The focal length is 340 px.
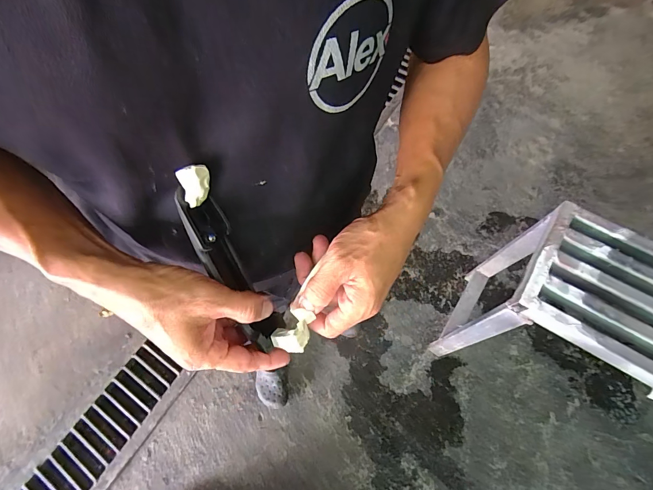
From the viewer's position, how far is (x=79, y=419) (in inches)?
49.09

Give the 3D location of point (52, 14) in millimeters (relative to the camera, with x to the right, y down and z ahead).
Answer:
(-122, -103, 154)

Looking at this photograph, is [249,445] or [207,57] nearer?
[207,57]

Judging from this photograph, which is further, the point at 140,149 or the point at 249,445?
the point at 249,445

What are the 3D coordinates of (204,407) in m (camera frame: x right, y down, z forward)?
(-0.448, 0.598, 1.236)

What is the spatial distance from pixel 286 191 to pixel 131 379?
1342mm

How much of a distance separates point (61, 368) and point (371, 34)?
161.8 centimetres

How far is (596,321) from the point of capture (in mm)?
636

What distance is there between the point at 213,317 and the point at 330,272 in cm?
10.3

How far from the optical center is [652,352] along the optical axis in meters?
0.612

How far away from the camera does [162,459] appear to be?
3.888 feet

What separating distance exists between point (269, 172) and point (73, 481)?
60.24 inches

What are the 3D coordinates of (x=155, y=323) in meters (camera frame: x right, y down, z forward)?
(-0.134, 0.062, 0.264)

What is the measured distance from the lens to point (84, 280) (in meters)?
0.259

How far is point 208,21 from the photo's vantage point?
18.0 cm

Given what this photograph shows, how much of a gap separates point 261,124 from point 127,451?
1435 mm

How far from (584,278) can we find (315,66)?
0.698 metres

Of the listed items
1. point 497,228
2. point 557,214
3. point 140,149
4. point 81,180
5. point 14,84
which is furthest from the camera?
point 497,228

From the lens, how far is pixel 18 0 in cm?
15.0

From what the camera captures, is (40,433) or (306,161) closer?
(306,161)

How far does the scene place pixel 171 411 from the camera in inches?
48.41

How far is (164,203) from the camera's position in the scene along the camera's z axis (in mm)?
273

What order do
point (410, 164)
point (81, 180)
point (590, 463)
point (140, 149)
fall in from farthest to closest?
point (590, 463)
point (410, 164)
point (81, 180)
point (140, 149)
